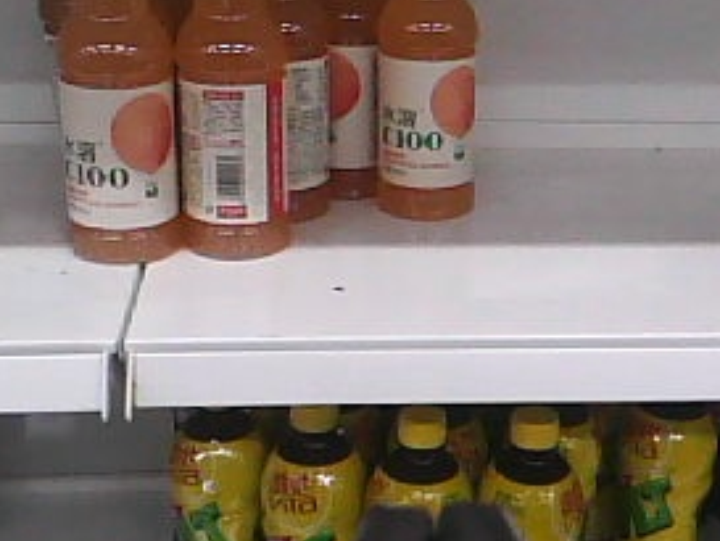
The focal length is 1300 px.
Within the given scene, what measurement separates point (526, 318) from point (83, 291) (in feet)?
0.794

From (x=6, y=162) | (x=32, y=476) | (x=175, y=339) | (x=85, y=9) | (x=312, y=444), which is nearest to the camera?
(x=175, y=339)

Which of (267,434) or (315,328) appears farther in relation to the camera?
(267,434)

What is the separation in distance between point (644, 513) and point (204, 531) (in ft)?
0.967

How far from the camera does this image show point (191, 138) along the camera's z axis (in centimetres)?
74.5

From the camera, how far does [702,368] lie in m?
0.675

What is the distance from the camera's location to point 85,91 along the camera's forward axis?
0.721 metres

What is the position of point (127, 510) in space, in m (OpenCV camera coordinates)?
(-0.185, 0.192, 1.055)

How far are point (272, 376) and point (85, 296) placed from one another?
121mm

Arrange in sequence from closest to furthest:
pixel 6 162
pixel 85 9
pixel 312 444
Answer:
1. pixel 85 9
2. pixel 312 444
3. pixel 6 162

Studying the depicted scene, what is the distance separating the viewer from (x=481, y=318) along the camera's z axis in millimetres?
699

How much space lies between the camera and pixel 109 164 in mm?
736

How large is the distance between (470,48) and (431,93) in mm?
38

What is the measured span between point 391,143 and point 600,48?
22.5 cm

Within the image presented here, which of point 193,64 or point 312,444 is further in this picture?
point 312,444

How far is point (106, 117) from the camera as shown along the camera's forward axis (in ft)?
2.376

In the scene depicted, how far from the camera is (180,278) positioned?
741 mm

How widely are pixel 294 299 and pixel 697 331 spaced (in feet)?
0.716

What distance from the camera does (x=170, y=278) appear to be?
74.1cm

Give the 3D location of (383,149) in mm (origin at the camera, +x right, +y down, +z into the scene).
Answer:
(15, -77, 835)

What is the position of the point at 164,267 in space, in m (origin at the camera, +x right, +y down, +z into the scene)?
(-0.112, -0.001, 0.756)

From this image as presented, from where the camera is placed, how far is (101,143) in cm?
73.1

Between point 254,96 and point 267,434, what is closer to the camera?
point 254,96
